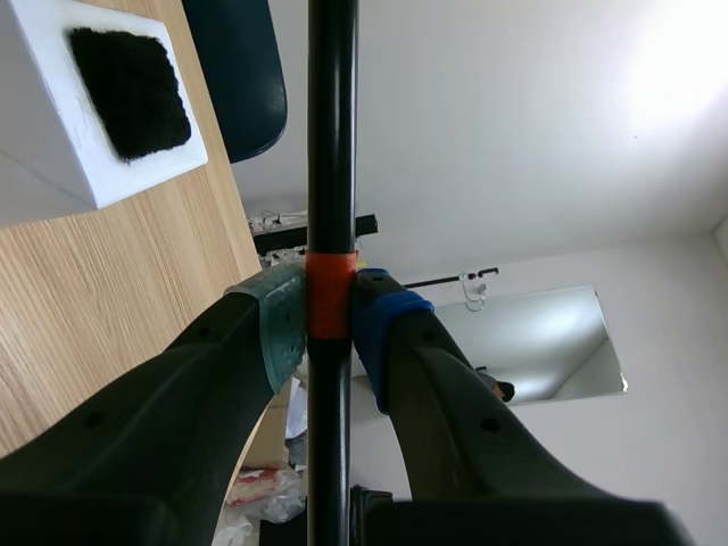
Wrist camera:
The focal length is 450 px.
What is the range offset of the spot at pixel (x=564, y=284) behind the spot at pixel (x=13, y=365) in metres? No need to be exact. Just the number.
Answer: 2.4
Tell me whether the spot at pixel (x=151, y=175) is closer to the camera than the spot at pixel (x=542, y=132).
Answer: yep
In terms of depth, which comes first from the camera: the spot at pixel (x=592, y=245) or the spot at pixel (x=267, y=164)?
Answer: spot at pixel (x=267, y=164)
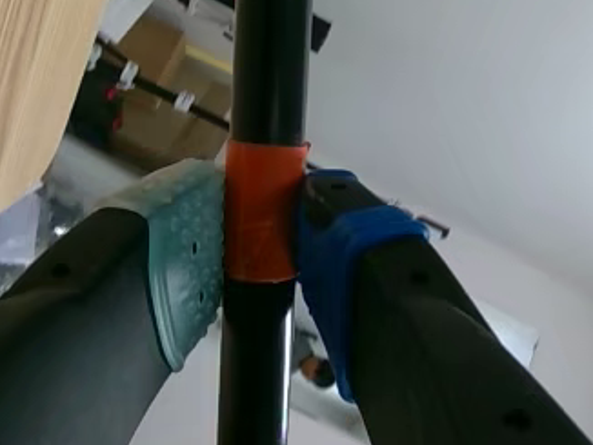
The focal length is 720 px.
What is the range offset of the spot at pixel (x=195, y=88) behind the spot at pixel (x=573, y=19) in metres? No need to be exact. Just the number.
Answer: 0.8
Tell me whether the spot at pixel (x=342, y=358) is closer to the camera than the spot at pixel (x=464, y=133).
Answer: yep
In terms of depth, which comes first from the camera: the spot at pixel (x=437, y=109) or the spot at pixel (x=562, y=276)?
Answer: spot at pixel (x=437, y=109)
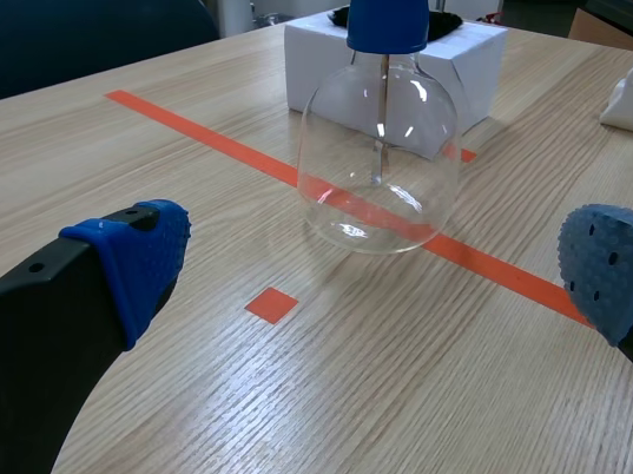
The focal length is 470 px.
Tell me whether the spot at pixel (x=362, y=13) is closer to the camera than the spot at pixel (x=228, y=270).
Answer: yep
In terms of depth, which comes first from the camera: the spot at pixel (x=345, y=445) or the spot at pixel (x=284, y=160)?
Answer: spot at pixel (x=345, y=445)
